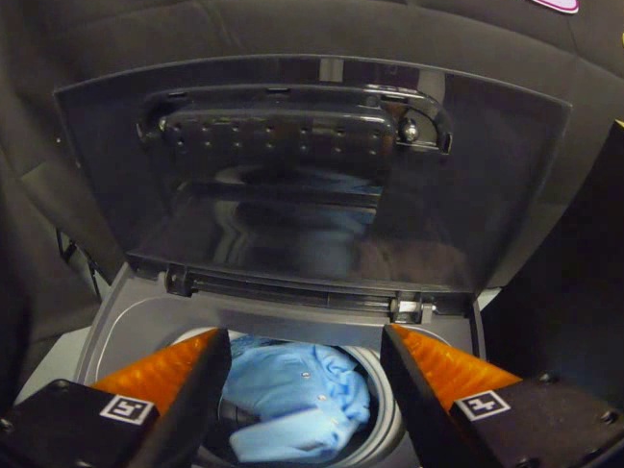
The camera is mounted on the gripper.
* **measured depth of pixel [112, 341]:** 25.7 cm
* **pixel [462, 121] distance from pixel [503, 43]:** 40.0 cm
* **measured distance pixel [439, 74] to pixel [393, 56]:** 34.1 cm
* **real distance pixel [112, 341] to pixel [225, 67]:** 30.1 cm
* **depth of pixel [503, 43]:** 34.3 cm
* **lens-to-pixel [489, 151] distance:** 16.4 cm
